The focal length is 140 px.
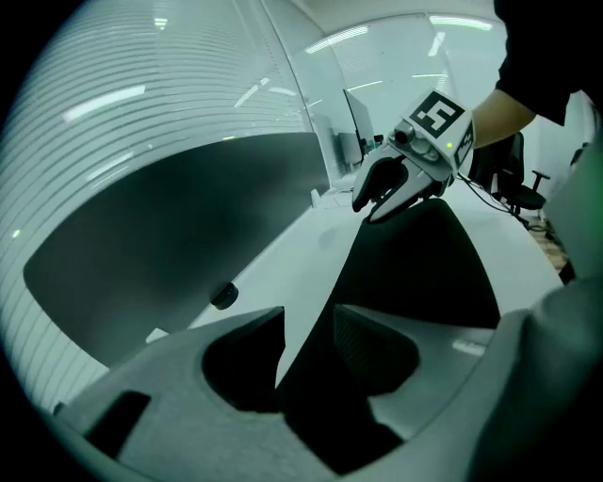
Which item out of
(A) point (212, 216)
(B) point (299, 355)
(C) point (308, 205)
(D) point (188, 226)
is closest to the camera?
(B) point (299, 355)

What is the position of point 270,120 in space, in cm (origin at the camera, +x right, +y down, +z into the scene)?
(-10.3, -35.9, 35.0)

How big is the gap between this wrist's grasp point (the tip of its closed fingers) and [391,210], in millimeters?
144

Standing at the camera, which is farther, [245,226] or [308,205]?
[308,205]

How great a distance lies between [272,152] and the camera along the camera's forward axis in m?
0.313

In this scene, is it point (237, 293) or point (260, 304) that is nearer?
point (260, 304)

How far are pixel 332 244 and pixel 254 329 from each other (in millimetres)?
236

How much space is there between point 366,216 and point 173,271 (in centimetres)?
39.8

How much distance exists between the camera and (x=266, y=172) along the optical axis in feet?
0.992

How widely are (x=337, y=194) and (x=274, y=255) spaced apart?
362mm

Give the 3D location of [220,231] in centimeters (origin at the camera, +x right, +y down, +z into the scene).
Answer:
(-14.8, -1.3, 22.9)

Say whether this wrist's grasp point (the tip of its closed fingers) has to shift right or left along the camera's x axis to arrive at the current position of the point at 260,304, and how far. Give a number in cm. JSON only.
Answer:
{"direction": "left", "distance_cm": 7.8}

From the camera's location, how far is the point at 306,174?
1.443 ft

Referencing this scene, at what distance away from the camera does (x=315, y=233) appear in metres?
0.337

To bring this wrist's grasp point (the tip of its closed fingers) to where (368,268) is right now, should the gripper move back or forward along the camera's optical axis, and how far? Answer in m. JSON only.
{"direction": "forward", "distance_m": 0.089}

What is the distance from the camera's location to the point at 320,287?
0.202m

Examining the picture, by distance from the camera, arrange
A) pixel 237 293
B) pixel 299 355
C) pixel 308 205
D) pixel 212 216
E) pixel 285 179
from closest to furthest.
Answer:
pixel 299 355, pixel 212 216, pixel 237 293, pixel 285 179, pixel 308 205

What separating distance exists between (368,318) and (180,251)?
0.805 ft

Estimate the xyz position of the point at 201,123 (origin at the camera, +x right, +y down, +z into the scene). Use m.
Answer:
(-0.212, -0.236, 0.204)

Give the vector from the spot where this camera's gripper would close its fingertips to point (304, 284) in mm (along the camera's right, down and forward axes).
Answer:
(-9, 19, 106)

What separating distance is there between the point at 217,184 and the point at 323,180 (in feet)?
1.378

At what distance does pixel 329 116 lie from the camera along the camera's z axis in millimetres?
685

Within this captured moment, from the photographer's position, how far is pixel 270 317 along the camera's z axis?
0.078 meters

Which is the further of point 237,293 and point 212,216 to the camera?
point 237,293

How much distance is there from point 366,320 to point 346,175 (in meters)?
0.912

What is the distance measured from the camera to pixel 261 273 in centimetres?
27.1

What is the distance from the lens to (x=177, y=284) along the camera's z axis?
16.8 cm
